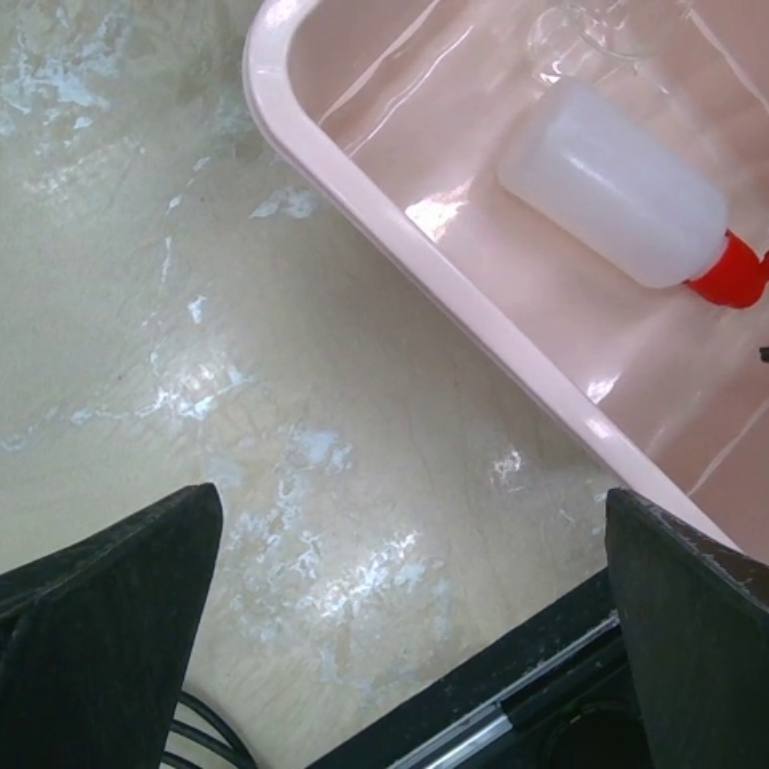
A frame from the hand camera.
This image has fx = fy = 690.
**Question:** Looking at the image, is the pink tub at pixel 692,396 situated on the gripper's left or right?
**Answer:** right

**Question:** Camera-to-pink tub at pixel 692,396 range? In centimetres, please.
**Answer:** 39.3

